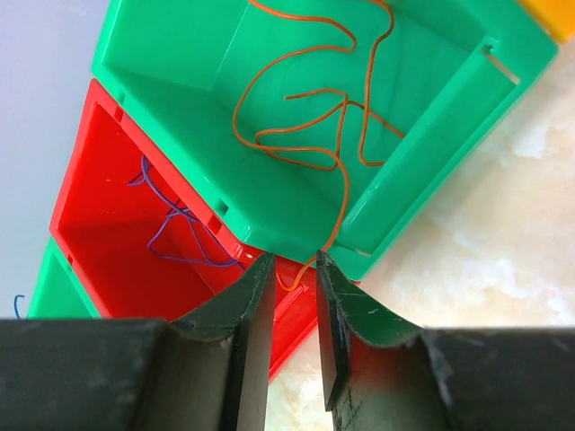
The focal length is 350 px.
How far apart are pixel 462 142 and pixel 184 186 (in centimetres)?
12.3

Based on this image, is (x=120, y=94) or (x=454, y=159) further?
(x=120, y=94)

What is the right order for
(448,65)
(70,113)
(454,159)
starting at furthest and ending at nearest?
1. (70,113)
2. (448,65)
3. (454,159)

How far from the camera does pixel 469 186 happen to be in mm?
166

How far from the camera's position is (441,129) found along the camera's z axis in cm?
13.6

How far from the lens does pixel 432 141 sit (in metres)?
0.138

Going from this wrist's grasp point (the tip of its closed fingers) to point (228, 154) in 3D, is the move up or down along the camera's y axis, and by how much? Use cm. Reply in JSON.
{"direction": "up", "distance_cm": 5.2}

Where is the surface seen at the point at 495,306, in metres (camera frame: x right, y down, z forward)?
(0.097, 0.043, 0.166)

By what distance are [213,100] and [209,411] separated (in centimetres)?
23.1

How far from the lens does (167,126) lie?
177mm

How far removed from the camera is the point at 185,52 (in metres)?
0.229

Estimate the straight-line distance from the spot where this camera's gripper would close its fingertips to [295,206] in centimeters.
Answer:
3.9

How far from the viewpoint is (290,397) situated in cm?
24.4

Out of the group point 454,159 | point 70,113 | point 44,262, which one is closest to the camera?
point 454,159

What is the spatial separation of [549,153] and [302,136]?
125 millimetres

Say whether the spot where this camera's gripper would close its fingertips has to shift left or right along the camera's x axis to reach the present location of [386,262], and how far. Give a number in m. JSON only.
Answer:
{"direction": "right", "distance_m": 0.051}

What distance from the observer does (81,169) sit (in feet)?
0.764

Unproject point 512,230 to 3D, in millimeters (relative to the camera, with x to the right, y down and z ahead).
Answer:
(100, 6, 158)

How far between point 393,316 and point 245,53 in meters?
0.207

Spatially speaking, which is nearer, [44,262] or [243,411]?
[243,411]

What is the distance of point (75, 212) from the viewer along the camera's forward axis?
0.817 ft

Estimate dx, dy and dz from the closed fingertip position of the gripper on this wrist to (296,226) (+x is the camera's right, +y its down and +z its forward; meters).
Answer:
(0.001, -0.014, 0.013)

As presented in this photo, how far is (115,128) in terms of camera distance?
22.8cm

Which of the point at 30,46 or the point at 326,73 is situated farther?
the point at 30,46

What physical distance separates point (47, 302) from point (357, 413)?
318mm

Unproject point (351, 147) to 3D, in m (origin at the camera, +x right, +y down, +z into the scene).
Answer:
(0.033, -0.038, 0.197)
